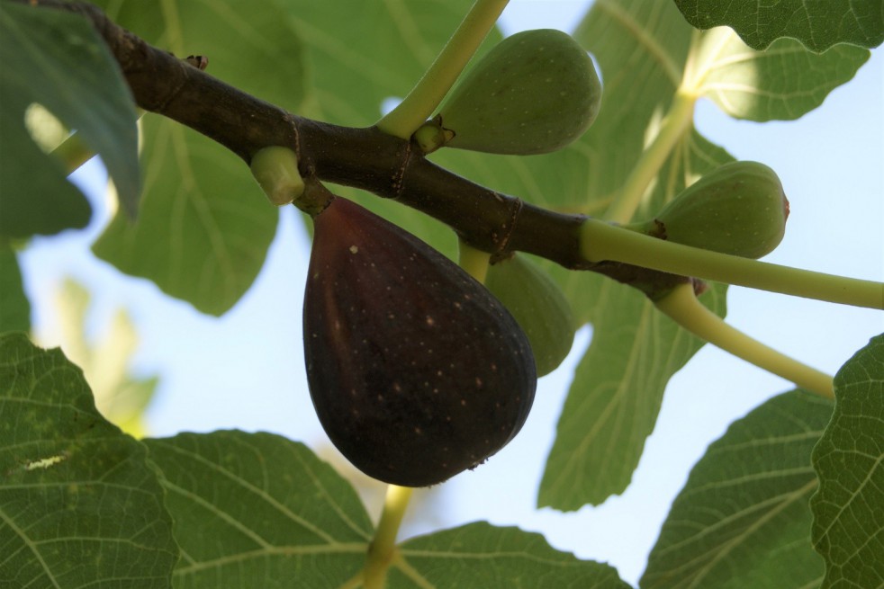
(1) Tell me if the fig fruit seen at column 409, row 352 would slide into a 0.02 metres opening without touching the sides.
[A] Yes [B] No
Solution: [B] No
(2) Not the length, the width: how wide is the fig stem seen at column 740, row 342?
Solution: 0.005 metres
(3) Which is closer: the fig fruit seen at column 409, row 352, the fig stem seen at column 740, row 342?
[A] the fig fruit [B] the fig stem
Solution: [A] the fig fruit
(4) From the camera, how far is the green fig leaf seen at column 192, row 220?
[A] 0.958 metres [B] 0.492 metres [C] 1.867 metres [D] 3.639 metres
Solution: [B] 0.492 metres
